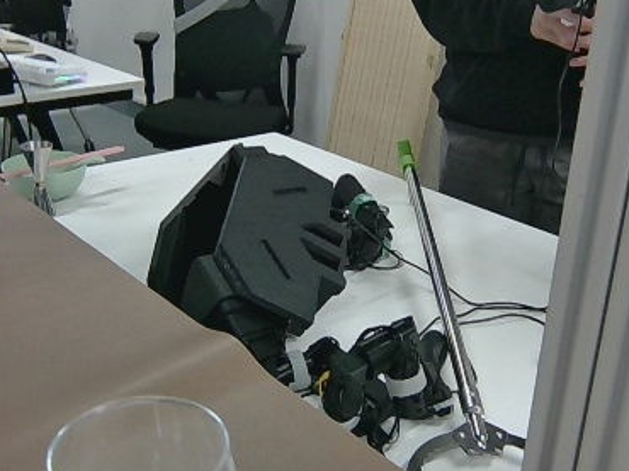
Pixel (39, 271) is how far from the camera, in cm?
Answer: 84.8 centimetres
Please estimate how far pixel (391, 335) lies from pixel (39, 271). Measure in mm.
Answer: 392 millimetres
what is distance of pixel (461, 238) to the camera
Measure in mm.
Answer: 1214 millimetres
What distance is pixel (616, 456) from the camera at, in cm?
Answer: 39.2 centimetres
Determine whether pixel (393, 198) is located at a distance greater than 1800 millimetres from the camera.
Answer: no
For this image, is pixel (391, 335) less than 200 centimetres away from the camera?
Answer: yes
